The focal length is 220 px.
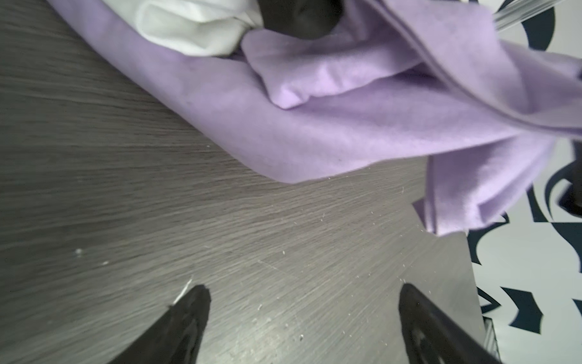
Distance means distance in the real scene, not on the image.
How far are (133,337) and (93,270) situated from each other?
0.04m

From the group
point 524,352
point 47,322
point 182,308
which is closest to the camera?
point 182,308

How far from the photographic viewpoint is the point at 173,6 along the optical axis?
0.320ft

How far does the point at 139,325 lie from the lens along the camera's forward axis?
12.8 cm

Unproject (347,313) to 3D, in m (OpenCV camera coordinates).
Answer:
(0.063, 0.134, 0.237)

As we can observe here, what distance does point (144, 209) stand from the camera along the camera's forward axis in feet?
0.45

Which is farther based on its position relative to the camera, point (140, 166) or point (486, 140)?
point (140, 166)

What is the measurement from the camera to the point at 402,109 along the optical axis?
0.294ft

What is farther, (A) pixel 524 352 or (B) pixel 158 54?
(A) pixel 524 352

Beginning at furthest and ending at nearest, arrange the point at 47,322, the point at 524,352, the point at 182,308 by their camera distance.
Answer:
the point at 524,352
the point at 47,322
the point at 182,308

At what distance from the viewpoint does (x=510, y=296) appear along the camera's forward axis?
0.56m

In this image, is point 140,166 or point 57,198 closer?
point 57,198

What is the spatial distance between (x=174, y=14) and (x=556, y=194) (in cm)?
78.7

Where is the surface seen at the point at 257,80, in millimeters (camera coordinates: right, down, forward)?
(-16, -48, 108)

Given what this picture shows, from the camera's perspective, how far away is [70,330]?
0.11m

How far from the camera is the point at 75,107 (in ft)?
0.40

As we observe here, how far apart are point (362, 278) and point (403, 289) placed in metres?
0.19

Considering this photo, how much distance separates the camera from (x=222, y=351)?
154 millimetres

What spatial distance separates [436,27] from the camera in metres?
0.07

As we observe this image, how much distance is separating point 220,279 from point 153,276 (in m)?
0.04

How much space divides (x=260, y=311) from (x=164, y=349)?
117 mm

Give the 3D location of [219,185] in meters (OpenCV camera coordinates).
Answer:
(-0.054, 0.002, 0.166)
